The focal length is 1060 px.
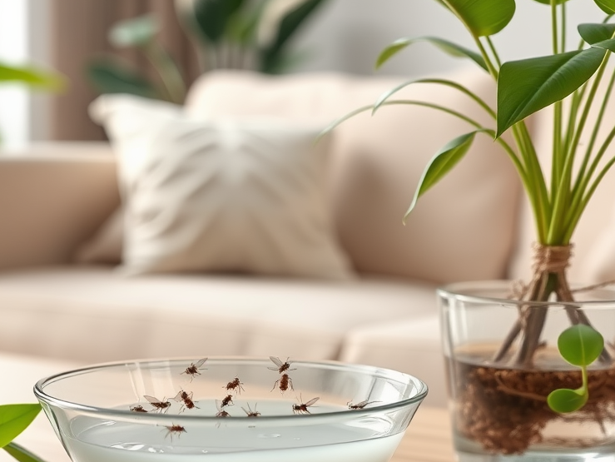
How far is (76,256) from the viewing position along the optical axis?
2388mm

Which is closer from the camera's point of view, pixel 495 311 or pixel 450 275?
pixel 495 311

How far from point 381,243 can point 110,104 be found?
71 cm

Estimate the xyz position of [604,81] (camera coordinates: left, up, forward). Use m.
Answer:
(-0.53, 0.26, 1.91)

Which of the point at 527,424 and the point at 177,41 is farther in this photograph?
the point at 177,41

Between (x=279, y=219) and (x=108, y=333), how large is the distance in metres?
0.46

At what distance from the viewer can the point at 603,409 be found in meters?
0.83

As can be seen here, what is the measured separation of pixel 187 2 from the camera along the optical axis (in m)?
3.37

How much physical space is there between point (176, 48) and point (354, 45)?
74 cm

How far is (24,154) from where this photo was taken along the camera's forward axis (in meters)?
2.32

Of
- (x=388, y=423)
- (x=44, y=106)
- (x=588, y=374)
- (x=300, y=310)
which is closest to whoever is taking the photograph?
(x=388, y=423)

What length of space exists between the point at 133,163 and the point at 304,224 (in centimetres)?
40

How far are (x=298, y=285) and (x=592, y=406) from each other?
119 centimetres

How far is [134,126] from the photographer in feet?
7.49

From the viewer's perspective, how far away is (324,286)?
6.52 feet

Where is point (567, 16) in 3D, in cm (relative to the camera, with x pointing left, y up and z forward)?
(-64, 53, 267)

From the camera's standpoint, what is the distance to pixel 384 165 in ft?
7.16

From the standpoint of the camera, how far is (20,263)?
2.27 m

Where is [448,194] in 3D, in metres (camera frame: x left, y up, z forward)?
(-0.28, 0.07, 2.13)

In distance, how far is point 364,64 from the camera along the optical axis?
365cm

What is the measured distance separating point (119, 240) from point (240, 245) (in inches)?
13.4

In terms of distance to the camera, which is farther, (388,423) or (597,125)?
(597,125)

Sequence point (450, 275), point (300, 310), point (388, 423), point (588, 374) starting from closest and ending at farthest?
point (388, 423) → point (588, 374) → point (300, 310) → point (450, 275)
